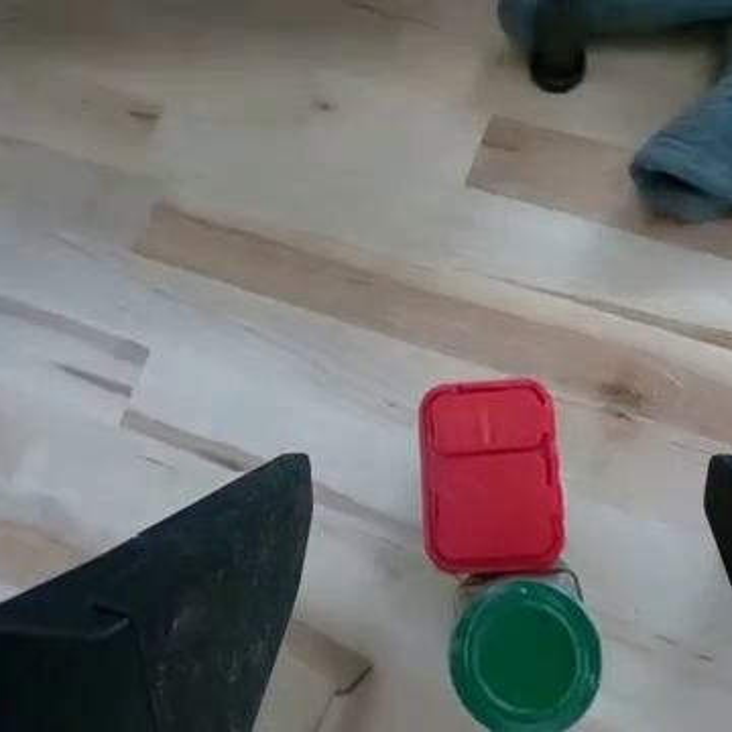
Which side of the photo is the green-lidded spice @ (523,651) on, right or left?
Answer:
right
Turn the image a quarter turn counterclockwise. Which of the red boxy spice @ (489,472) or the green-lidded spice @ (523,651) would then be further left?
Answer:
the red boxy spice
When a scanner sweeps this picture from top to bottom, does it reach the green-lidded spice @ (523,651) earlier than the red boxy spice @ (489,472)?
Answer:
no
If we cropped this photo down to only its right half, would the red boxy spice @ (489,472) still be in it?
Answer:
yes
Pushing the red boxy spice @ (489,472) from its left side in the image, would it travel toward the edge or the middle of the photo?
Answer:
the edge
